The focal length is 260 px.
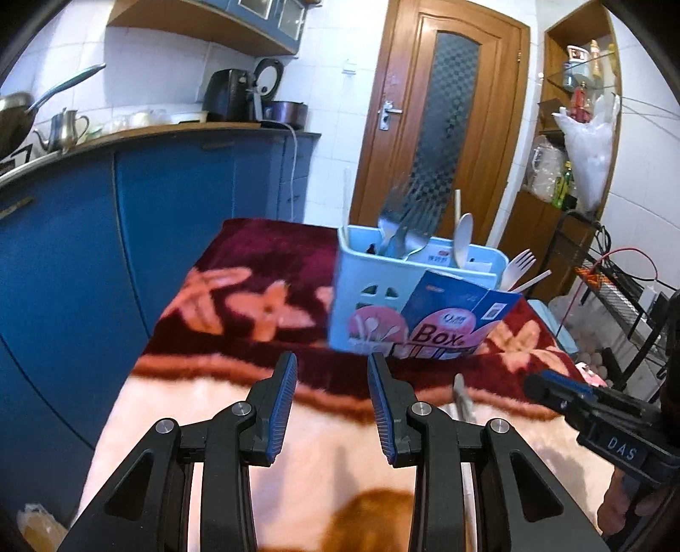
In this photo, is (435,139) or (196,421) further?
(435,139)

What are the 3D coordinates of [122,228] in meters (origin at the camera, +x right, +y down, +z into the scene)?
(-0.480, -0.141, 0.438)

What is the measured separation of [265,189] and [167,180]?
1.865 ft

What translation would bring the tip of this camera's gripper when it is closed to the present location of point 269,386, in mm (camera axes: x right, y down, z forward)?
(-24, 1, -40)

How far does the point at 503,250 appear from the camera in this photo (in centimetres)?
118.1

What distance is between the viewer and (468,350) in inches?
10.34

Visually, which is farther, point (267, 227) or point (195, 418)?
point (267, 227)

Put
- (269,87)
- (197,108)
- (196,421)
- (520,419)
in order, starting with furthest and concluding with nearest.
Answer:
(269,87), (197,108), (520,419), (196,421)

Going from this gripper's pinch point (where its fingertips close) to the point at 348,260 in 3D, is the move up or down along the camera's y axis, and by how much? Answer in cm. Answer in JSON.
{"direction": "up", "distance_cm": 5.9}

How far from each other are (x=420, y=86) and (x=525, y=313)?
1325mm

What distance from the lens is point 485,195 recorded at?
49.61 inches

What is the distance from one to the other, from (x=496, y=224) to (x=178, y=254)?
158.6cm

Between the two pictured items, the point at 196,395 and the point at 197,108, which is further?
the point at 197,108

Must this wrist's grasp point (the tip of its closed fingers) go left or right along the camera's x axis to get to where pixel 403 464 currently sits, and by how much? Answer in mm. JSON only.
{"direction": "right", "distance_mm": 21}

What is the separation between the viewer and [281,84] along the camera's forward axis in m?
1.21

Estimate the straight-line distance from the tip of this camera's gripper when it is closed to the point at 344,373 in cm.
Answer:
10.9

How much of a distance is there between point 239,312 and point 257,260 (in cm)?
10.8

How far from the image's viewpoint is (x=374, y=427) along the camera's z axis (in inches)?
7.34

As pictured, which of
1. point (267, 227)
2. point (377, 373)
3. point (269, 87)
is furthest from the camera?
point (269, 87)

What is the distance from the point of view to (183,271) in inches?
28.13

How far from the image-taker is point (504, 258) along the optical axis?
253 millimetres

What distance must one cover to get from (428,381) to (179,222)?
71.3 centimetres

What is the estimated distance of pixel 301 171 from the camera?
136.0 centimetres

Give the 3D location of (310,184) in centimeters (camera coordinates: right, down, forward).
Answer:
(-15.1, -65.5, 153.0)

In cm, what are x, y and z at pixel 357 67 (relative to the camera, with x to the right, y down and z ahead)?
(13.1, -125.9, 107.5)

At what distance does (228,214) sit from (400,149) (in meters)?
0.98

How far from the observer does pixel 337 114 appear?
1263mm
